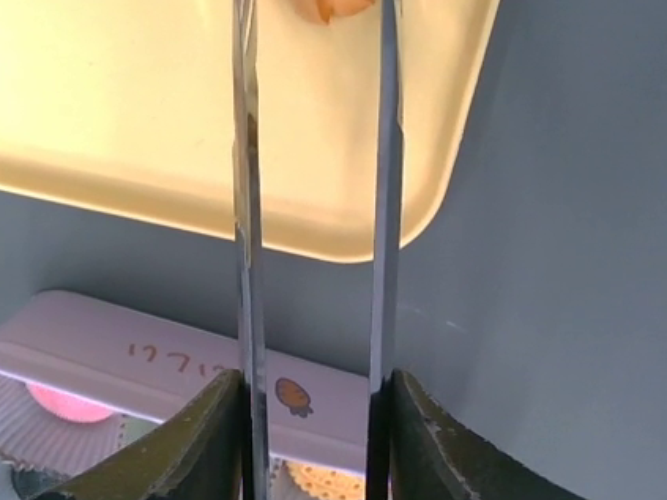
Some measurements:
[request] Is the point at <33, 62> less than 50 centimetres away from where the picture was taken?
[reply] Yes
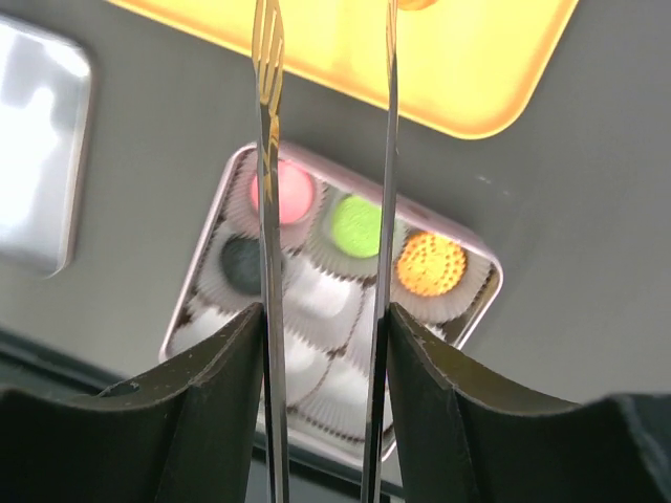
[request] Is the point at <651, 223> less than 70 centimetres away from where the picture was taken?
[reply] Yes
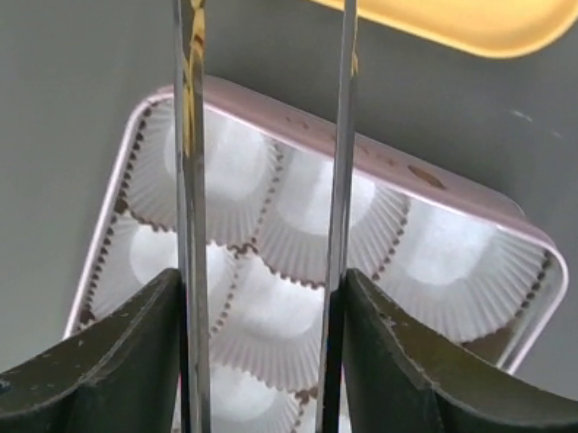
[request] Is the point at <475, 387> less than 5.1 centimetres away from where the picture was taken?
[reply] No
